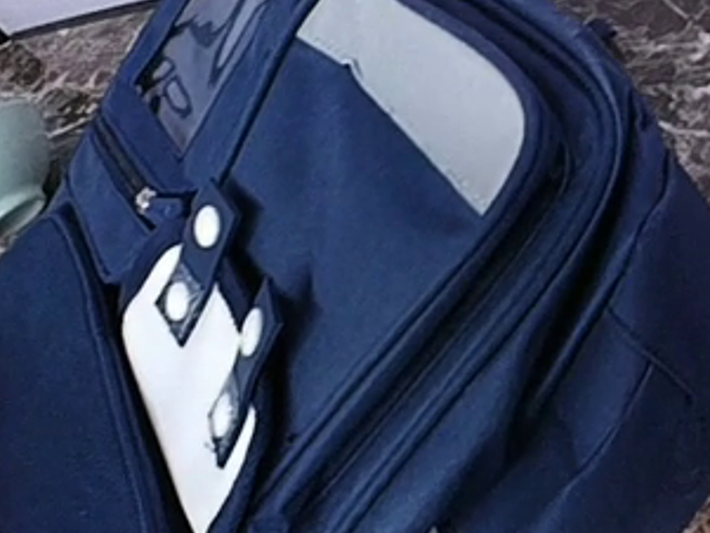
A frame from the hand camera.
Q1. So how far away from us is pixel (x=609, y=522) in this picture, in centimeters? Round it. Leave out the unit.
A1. 19

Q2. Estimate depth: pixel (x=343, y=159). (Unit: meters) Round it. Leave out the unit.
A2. 0.23

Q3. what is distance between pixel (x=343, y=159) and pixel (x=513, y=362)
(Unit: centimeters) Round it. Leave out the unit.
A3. 8

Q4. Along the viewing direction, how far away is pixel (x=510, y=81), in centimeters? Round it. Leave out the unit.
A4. 20

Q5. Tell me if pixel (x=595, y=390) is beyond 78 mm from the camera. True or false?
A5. True

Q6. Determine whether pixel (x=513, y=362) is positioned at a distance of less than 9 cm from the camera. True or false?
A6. False

